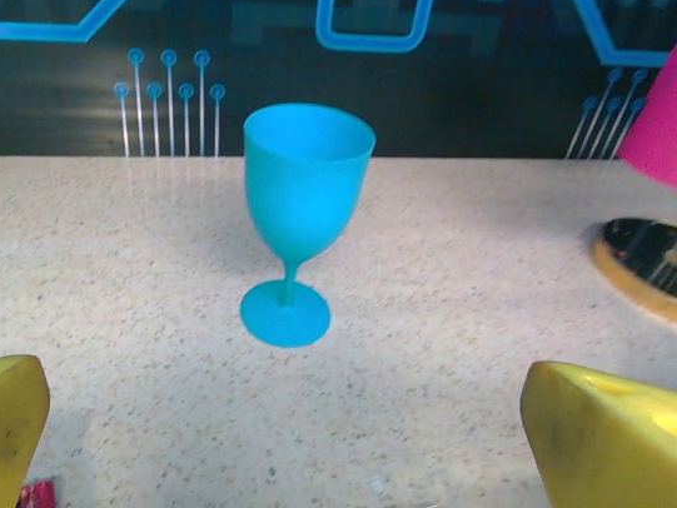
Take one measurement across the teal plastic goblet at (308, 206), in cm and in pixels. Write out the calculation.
Actual size ≈ 18.3 cm
Edge pixels: (306, 345), (310, 104)
Apparent size = √((310 - 306)² + (345 - 104)²) = 241 px
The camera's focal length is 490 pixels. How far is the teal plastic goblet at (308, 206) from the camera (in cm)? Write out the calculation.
Depth = focal length · actual size / apparent size = 490 · 18.3 / 241 = 37.2 cm
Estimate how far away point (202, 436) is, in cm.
30.9
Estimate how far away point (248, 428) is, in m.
0.316
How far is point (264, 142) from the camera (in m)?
0.334
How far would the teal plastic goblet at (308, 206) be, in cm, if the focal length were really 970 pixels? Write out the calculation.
Depth = focal length · actual size / apparent size = 970 · 18.3 / 241 = 73.7 cm
